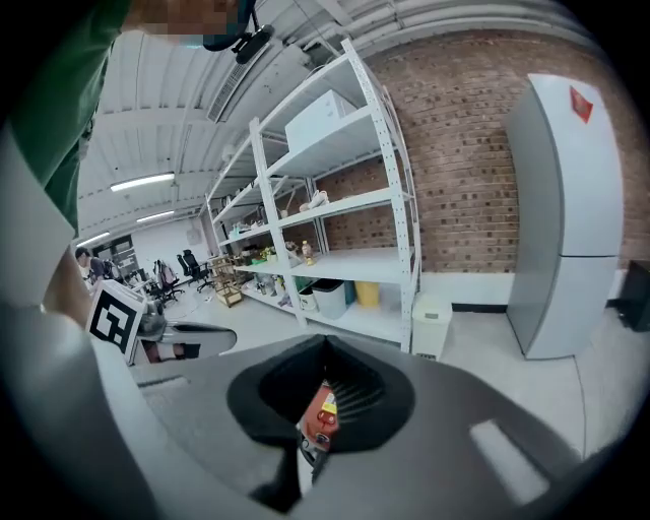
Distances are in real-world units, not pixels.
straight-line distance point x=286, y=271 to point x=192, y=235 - 6.43 m
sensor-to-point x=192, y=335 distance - 0.15 m
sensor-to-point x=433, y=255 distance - 1.15 m
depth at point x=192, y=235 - 5.01 m
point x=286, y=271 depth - 1.30 m
